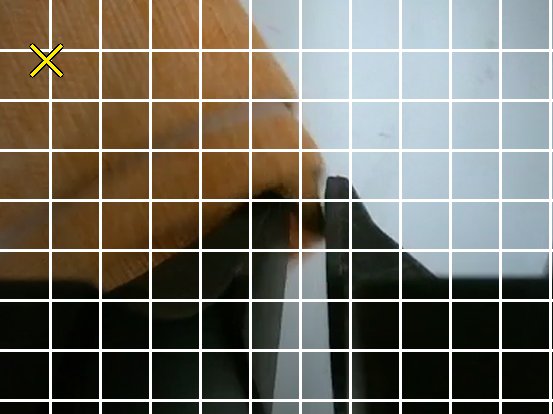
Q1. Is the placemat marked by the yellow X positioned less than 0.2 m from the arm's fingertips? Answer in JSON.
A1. {"result": true}

